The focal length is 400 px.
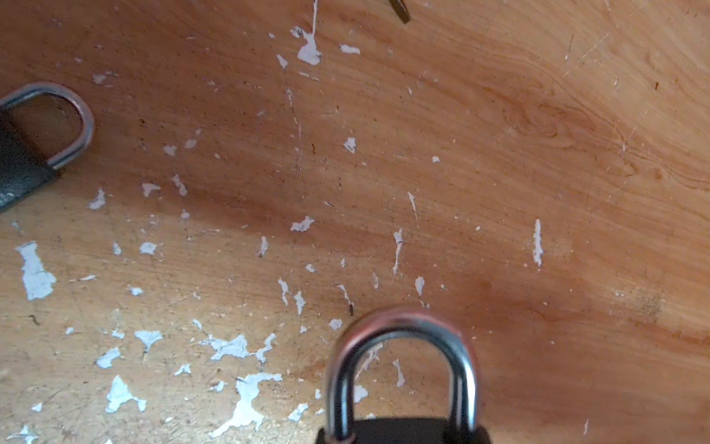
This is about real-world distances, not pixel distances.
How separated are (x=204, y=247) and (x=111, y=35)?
0.276ft

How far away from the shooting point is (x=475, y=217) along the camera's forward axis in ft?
0.78

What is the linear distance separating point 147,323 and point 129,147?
6.8cm

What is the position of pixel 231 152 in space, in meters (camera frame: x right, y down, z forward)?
(-0.054, -0.028, 0.190)

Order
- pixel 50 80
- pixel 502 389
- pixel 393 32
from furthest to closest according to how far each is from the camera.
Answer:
pixel 502 389 → pixel 393 32 → pixel 50 80

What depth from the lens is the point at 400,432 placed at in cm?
8.4

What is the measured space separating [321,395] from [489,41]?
209 millimetres

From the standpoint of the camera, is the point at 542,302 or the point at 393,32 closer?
the point at 393,32

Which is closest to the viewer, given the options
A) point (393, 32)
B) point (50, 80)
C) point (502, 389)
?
point (50, 80)

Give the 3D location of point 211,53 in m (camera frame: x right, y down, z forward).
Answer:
(-0.060, -0.067, 0.187)

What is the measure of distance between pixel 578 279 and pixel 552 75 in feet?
0.43

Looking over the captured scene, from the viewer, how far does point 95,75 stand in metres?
0.17

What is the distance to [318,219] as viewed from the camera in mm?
203

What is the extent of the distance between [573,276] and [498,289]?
0.07m

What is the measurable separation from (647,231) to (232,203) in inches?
11.99

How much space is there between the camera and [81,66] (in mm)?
172

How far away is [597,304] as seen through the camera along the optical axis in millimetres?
277

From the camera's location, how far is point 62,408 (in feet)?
0.55

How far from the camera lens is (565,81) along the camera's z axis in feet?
0.86

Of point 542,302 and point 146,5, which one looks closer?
point 146,5

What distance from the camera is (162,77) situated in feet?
0.59

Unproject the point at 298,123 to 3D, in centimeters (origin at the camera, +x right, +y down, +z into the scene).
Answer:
(-2.5, -4.3, 20.0)

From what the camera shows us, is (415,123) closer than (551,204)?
Yes
